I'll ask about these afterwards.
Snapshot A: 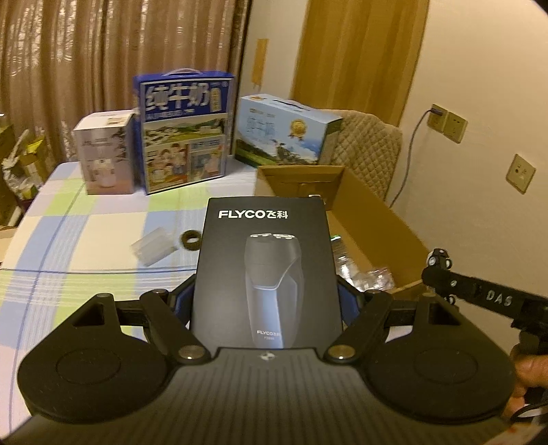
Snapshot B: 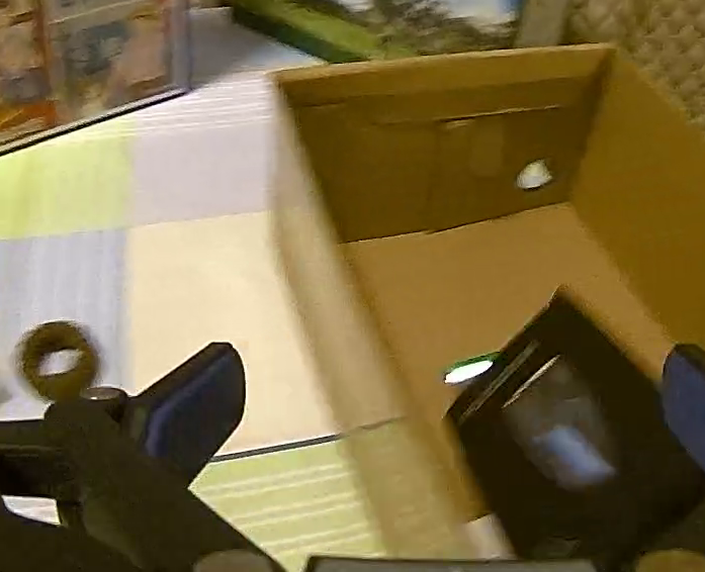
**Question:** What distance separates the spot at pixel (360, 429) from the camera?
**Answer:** 0.318 m.

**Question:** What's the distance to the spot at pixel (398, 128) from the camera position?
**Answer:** 0.413 m.

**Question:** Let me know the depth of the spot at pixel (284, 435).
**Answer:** 0.381 m.

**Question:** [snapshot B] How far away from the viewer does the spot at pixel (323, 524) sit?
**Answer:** 0.348 m.

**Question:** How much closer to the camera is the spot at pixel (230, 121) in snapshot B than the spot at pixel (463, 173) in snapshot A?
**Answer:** 0.112 m.

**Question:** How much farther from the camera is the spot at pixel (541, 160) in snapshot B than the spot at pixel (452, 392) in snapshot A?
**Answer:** 0.434 m.

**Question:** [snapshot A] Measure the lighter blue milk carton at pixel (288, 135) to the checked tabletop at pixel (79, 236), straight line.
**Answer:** 0.562 m.

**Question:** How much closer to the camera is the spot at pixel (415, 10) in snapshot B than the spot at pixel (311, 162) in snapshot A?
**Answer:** 0.116 m.

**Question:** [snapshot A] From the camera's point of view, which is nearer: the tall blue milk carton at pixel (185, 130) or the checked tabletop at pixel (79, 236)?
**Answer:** The checked tabletop.

